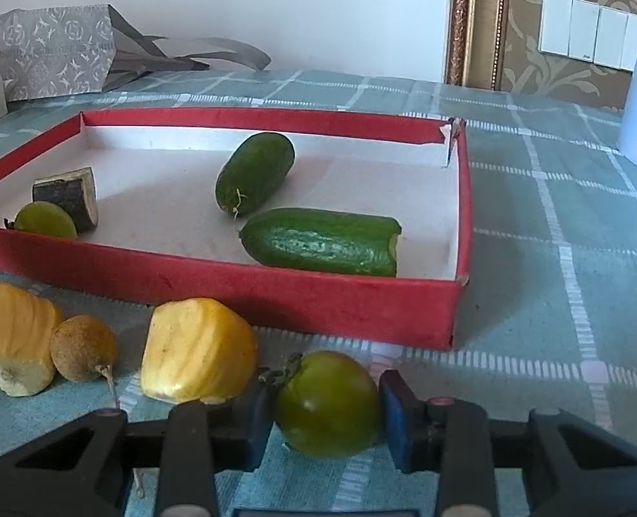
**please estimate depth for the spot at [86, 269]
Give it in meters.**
0.204 m, roughly.

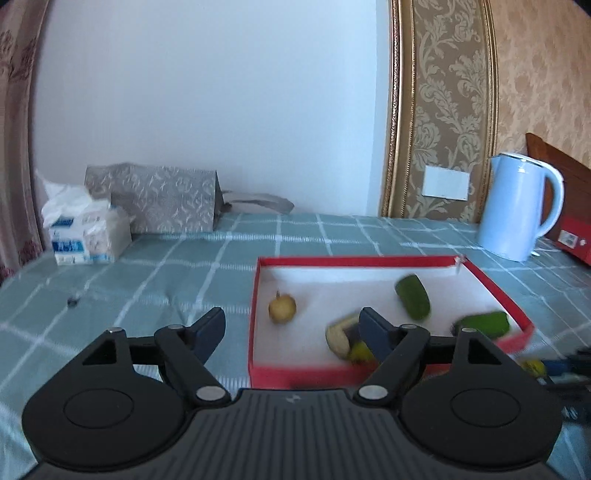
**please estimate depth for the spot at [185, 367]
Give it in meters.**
0.070 m, roughly.

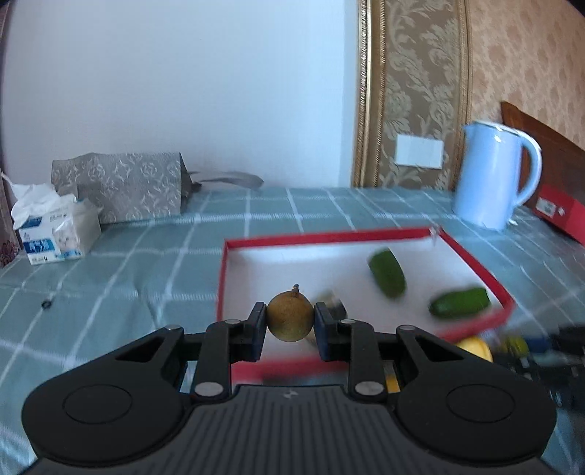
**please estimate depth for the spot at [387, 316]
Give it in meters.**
0.268 m, roughly.

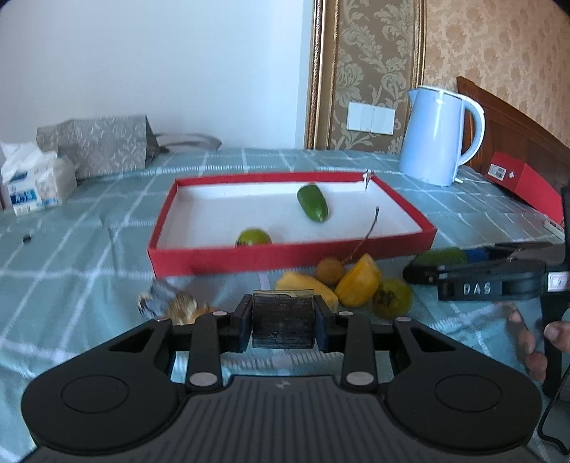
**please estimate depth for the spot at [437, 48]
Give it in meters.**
0.690 m, roughly.

